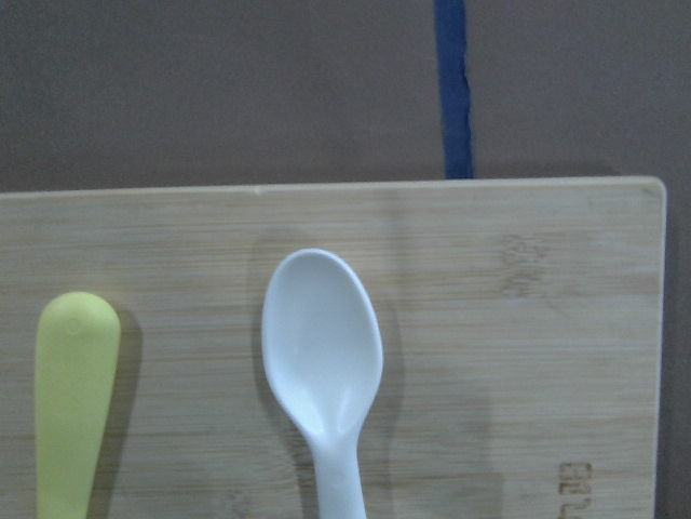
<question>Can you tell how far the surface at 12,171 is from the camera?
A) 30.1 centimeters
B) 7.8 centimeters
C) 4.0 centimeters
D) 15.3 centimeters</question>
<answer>D</answer>
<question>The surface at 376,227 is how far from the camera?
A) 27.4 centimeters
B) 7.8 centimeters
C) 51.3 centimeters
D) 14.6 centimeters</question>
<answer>D</answer>
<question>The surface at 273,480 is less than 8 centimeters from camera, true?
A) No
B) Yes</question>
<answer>A</answer>
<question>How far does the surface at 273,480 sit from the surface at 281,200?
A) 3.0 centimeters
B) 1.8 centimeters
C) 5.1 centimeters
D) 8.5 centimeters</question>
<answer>D</answer>
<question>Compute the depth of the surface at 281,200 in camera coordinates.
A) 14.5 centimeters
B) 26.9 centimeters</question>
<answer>A</answer>
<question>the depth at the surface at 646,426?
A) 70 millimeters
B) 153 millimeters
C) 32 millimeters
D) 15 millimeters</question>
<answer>B</answer>
